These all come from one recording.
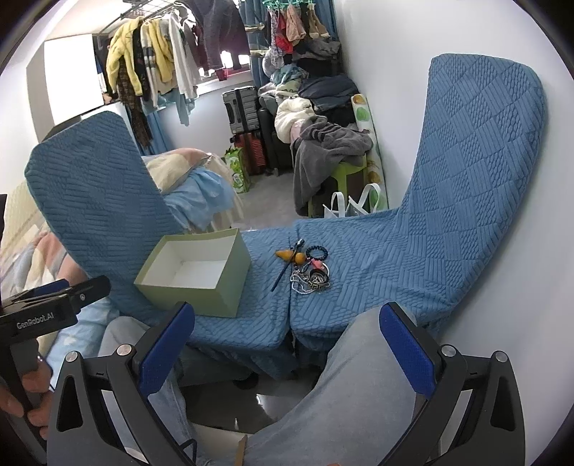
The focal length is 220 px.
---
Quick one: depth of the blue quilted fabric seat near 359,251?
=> 54.8 cm.
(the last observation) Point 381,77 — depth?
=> 73.3 cm.
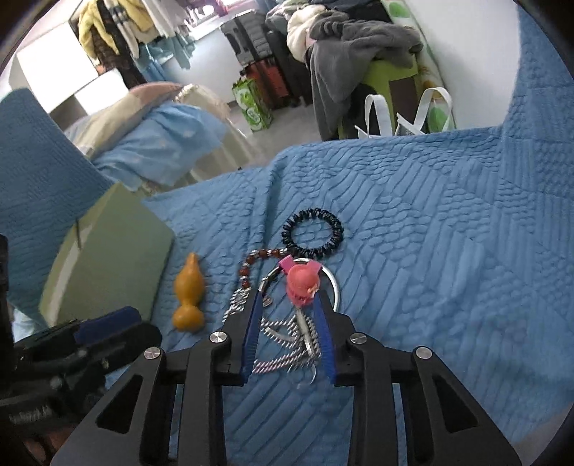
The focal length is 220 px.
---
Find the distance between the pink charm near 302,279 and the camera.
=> 14.8 cm.
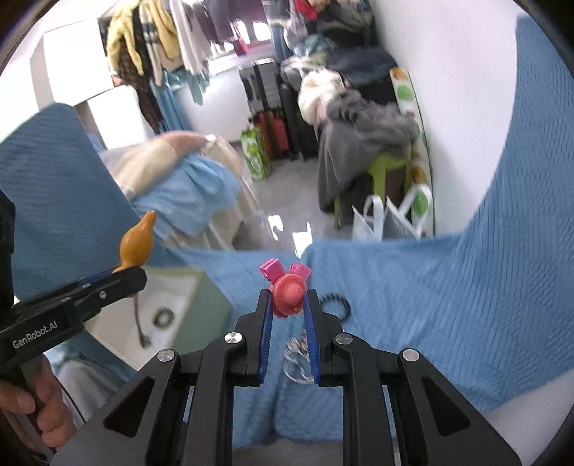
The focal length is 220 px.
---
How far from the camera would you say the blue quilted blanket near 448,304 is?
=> 28.9 cm.
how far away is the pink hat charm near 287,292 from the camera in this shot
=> 12.2 cm.
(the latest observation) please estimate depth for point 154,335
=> 35.8 cm.
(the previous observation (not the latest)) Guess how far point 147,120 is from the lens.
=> 47.0 cm.
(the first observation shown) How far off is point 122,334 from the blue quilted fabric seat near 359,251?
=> 58.6 cm.
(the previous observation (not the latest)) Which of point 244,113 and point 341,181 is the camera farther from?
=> Point 244,113.
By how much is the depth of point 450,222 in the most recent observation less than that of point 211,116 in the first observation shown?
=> 150.4 cm.
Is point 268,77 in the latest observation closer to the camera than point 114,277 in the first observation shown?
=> No.
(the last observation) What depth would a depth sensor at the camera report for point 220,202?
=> 76.3 cm.
